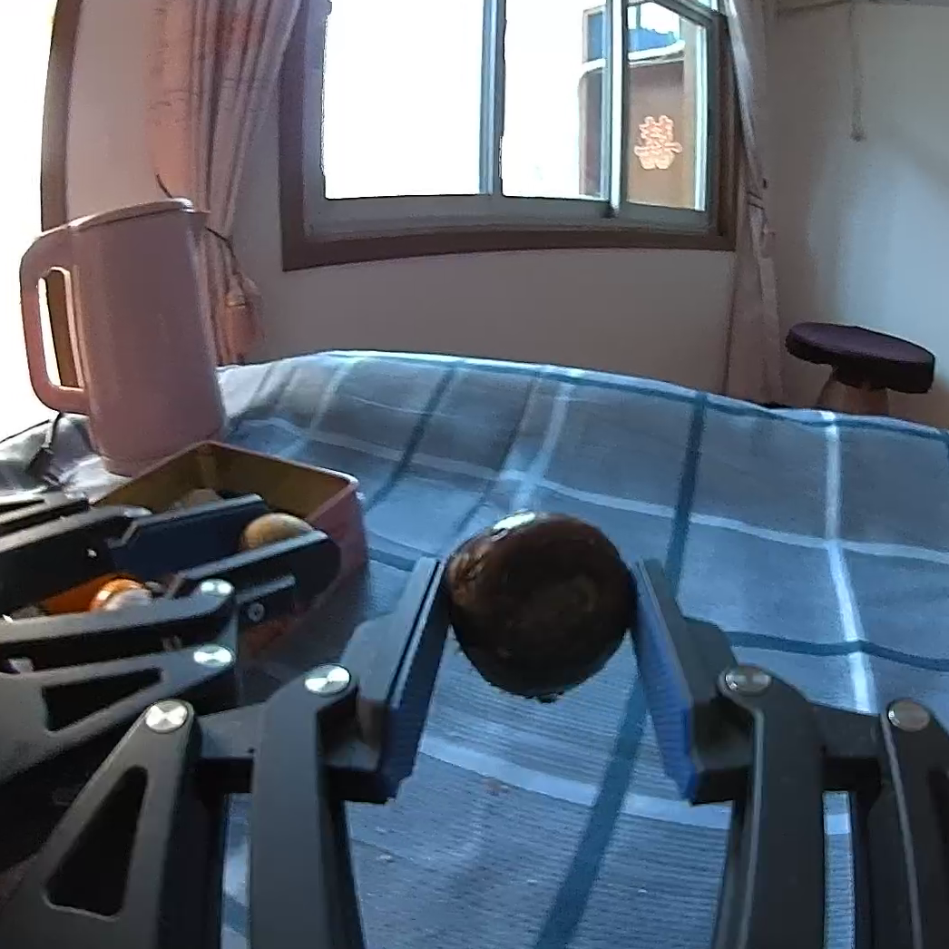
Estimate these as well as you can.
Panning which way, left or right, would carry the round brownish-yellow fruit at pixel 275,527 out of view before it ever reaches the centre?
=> right
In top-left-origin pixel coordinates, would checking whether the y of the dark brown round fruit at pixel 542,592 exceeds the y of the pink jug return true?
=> yes
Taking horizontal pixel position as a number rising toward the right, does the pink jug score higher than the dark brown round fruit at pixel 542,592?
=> no
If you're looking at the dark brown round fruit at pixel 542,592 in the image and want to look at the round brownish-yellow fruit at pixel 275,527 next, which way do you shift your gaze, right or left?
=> left
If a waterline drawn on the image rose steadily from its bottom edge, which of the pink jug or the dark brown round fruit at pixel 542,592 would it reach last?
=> the pink jug
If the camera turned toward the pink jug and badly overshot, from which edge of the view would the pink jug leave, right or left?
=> right
